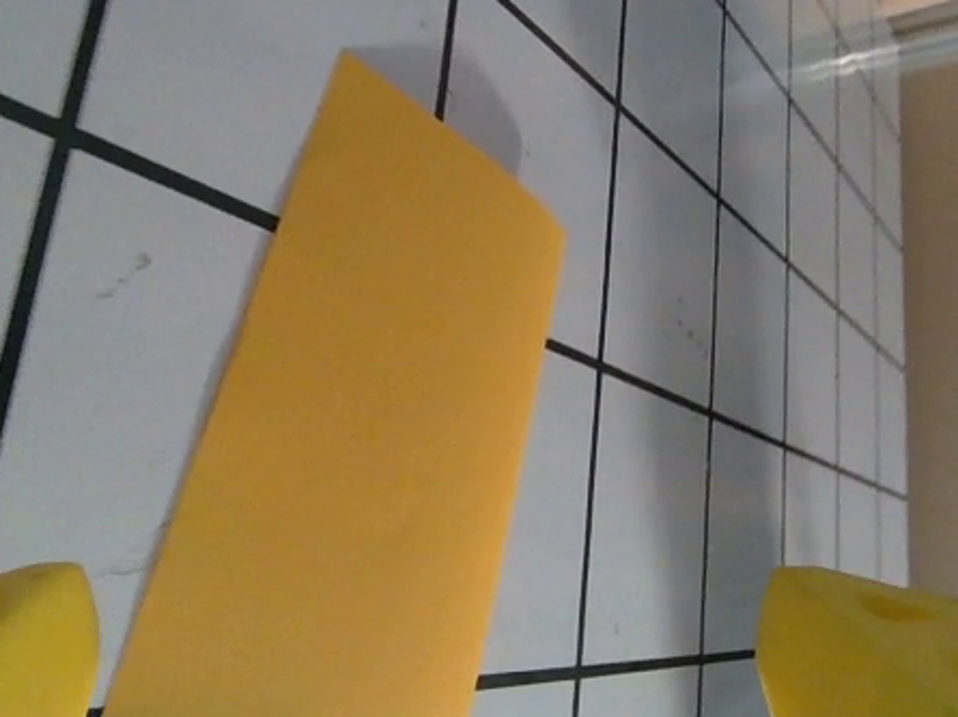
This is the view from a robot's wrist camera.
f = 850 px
1. Along the approach direction, how far must the gripper still advance to reach the orange paper sheet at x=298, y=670? Reply in plain English.
Approx. 6.0 cm.
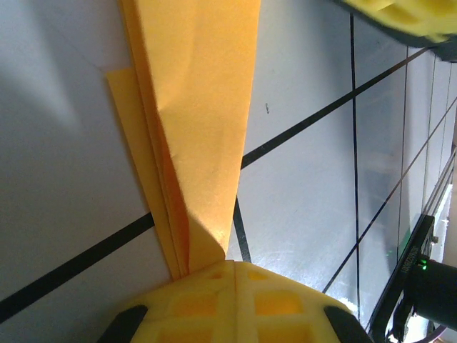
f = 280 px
2. Along the approach direction, how far must the gripper still advance to reach the orange-yellow paper at x=193, y=46? Reply in plain English.
Approx. 0.8 cm.
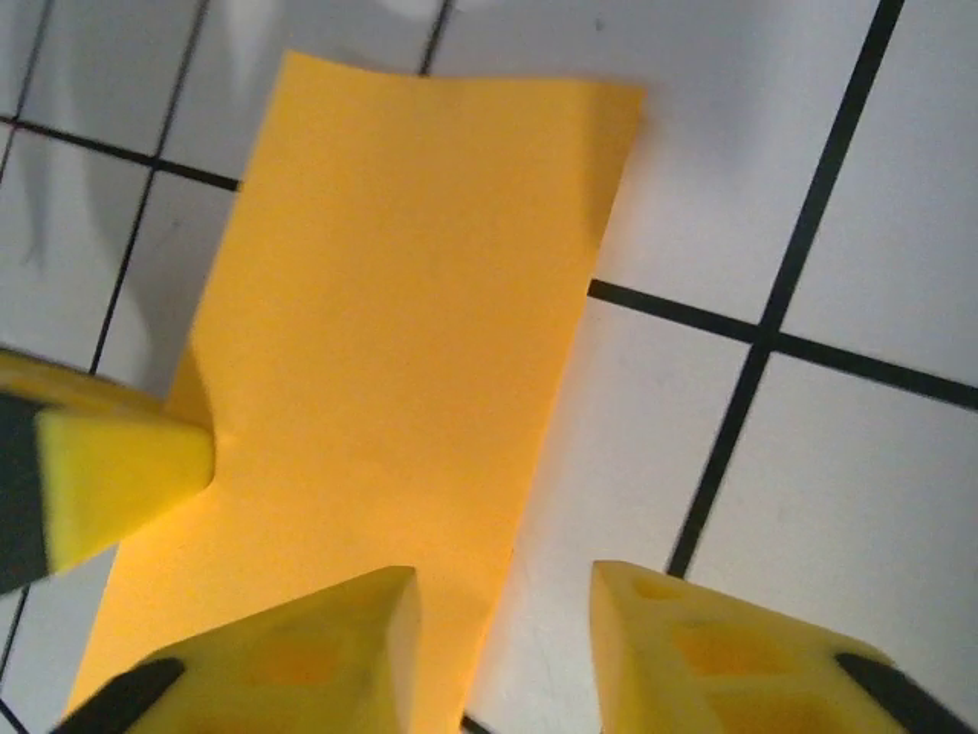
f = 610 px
3. Along the approach direction, how far must the gripper still advance to reach the orange paper sheet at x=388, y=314? Reply in plain English.
Approx. 7.5 cm.
